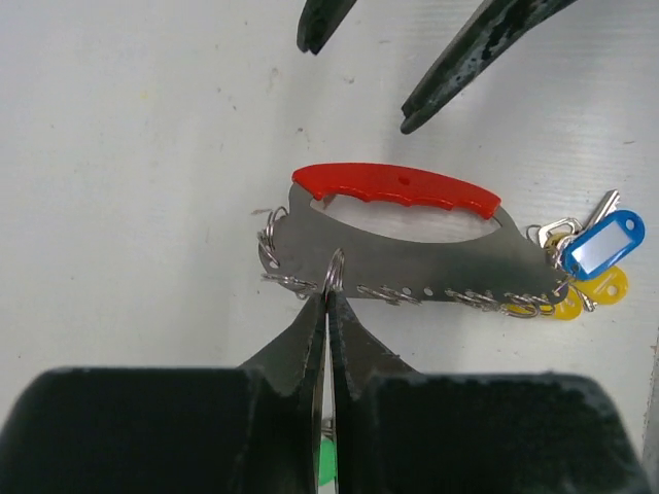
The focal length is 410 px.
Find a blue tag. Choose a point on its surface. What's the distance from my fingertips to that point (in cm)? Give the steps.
Where the fingertips would meet: at (330, 300), depth ≈ 14.9 cm
Blue tag: at (619, 234), depth ≈ 21.5 cm
Forward = object depth - fingertip depth = 21.5 - 14.9 = 6.6 cm
Right of the fingertips ≈ 15.6 cm
Down from the fingertips ≈ -2.7 cm
Total distance = √(forward² + right² + down²) = √(6.6² + 15.6² + (-2.7)²) = 17.2 cm
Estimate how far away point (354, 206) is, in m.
0.247
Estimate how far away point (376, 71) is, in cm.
24.4
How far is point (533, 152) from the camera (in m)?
0.226
